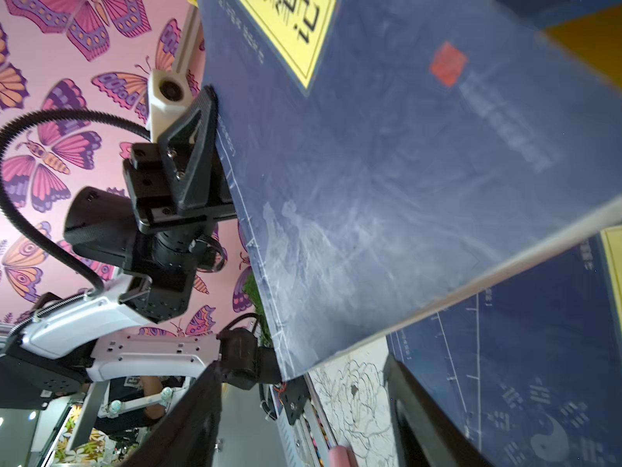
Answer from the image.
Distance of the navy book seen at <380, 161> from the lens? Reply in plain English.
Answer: Around 2.8 inches.
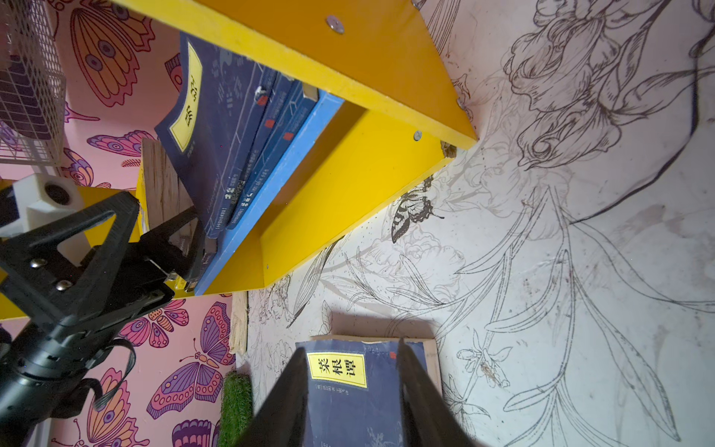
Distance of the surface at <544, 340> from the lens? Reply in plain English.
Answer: Around 6.7 inches.
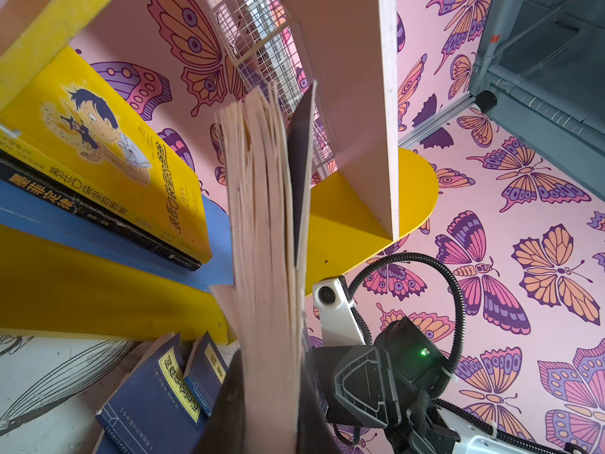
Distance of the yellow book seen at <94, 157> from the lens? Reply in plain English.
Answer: Around 7.2 inches.
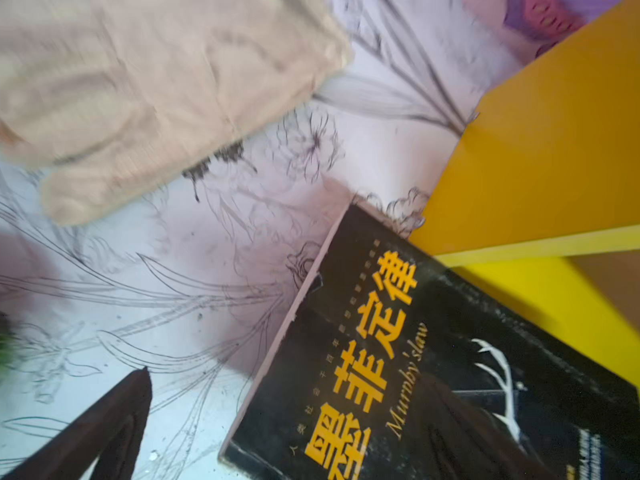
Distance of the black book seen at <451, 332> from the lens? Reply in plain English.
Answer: Around 7.0 inches.
